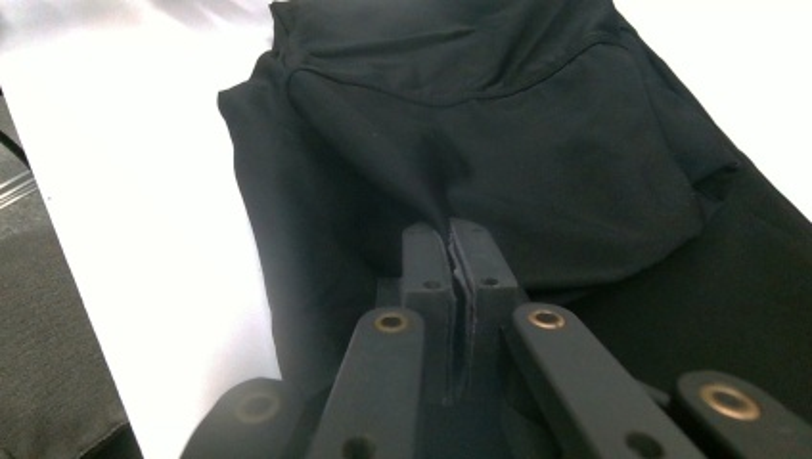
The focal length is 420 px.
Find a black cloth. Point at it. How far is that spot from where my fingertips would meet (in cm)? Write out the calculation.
Where the fingertips would meet: at (438, 253), depth ≈ 11.2 cm
Black cloth: at (496, 113), depth ≈ 20.1 cm
Forward = object depth − fingertip depth = 20.1 − 11.2 = 8.9 cm
Right of the fingertips ≈ 3.6 cm
Down from the fingertips ≈ -6.2 cm
Total distance = √(forward² + right² + down²) = √(8.9² + 3.6² + (-6.2)²) = 11.4 cm
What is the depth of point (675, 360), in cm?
12.7
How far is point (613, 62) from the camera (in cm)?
21.1
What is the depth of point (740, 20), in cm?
23.7
